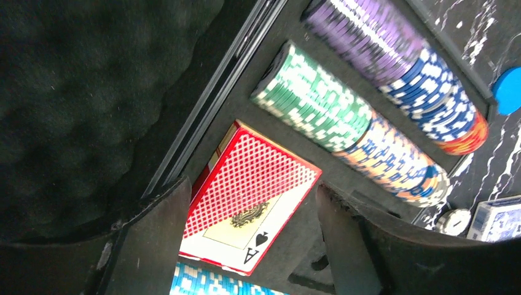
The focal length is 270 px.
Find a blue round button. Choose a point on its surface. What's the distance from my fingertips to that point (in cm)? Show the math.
Where the fingertips would meet: at (251, 181), depth ≈ 14.9 cm
Blue round button: at (507, 86), depth ≈ 27.4 cm
Ahead = object depth - fingertip depth = 27.4 - 14.9 = 12.5 cm
Right of the fingertips ≈ 26.5 cm
Down from the fingertips ≈ -8.4 cm
Total distance = √(ahead² + right² + down²) = √(12.5² + 26.5² + (-8.4)²) = 30.5 cm
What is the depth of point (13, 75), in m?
0.092
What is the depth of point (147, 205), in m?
0.099
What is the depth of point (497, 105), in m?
0.211
